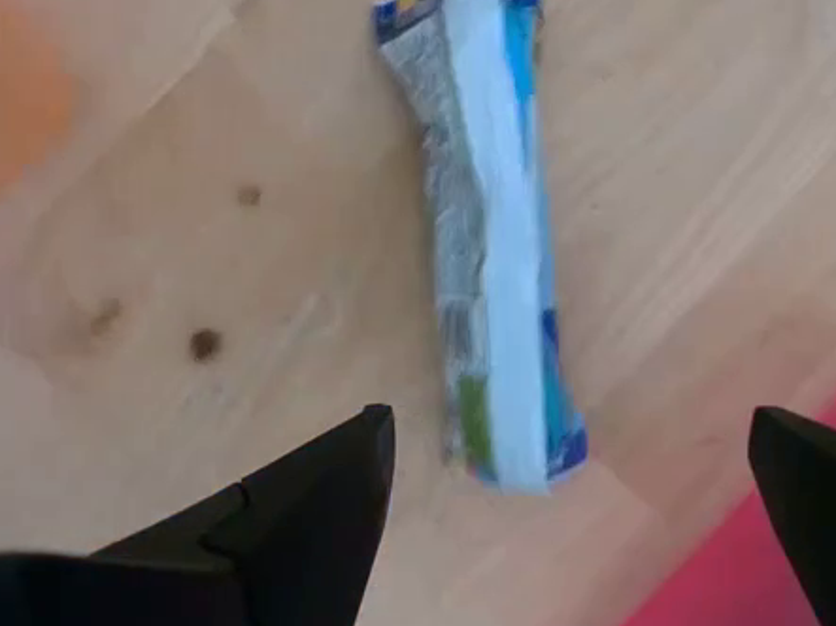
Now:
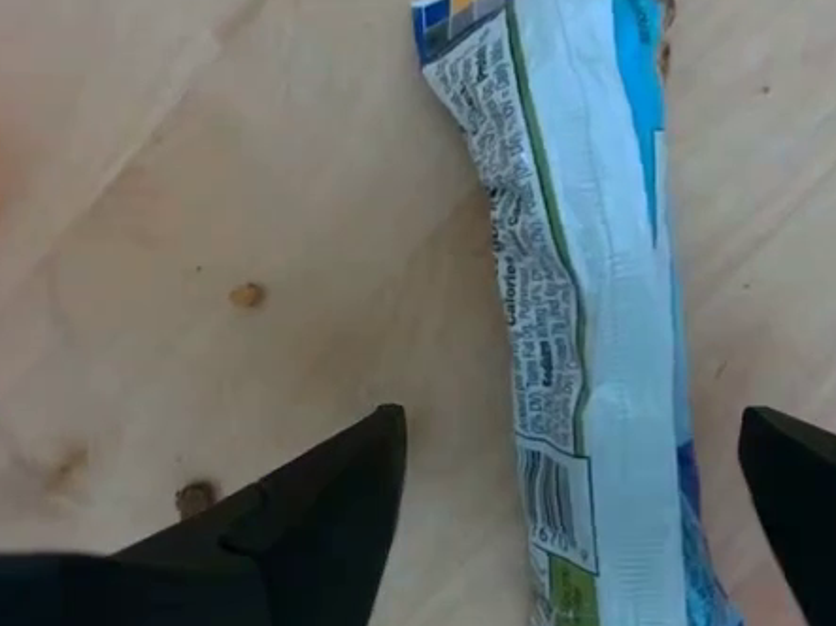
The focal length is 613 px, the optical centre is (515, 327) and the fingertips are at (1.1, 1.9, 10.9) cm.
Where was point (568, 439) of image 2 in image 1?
[470, 290]
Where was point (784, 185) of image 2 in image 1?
[619, 139]
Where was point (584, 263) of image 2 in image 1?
[482, 174]
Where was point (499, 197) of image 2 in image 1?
[431, 130]
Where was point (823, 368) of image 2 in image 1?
[646, 266]
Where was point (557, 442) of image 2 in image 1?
[464, 292]
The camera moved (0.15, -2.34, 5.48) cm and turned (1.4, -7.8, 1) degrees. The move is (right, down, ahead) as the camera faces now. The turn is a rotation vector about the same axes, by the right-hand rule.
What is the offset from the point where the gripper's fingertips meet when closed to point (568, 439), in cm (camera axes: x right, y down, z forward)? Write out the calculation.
Match in image 1: (470, 290)
Lens distortion: small
Without the rotation = (470, 290) rotated by (-1.4, 7.8, -1) degrees = (553, 305)
Shift in y = 305 − 439 = -134 px
Pixels from centre = 305 − 327 = -22 px
Depth = (focal length × move down − pixels from centre × move ahead) / shift = (613 × (-2.34) − (-22) × 5.48) / (-134) = (-1434.42 − (-120.56)) / (-134) = -1313.86 / (-134) = 9.8 cm
Right of the camera = (x − centre x) × depth / focal length = (568 − 515) × 9.8 / 613 = 0.8 cm
Down from the camera = (y − centre y) × depth / focal length = (439 − 327) × 9.8 / 613 = 1.8 cm
Offset = (right, down, depth) − fingertips = (0.8, 1.8, 9.8) − (1.1, 1.9, 10.9) = (-0.3, -0.1, -1.1) cm
Between the fingers? yes
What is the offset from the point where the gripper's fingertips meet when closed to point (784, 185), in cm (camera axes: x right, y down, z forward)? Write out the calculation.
Match in image 1: (619, 139)
Lens distortion: small
Without the rotation = (619, 139) rotated by (-1.4, 7.8, -1) degrees = (703, 147)
Shift in x = 703 − 784 = -81 px
Pixels from centre = 703 − 515 = 188 px
Depth = (focal length × move right − pixels from centre × move ahead) / shift = (613 × 0.15 − 188 × 5.48) / (-81) = (91.95 − 1030.24) / (-81) = -938.29 / (-81) = 11.6 cm
Right of the camera = (x − centre x) × depth / focal length = (784 − 515) × 11.6 / 613 = 5.1 cm
Down from the camera = (y − centre y) × depth / focal length = (185 − 327) × 11.6 / 613 = -2.7 cm
Offset = (right, down, depth) − fingertips = (5.1, -2.7, 11.6) − (1.1, 1.9, 10.9) = (4.0, -4.6, 0.7) cm
Between the fingers? no
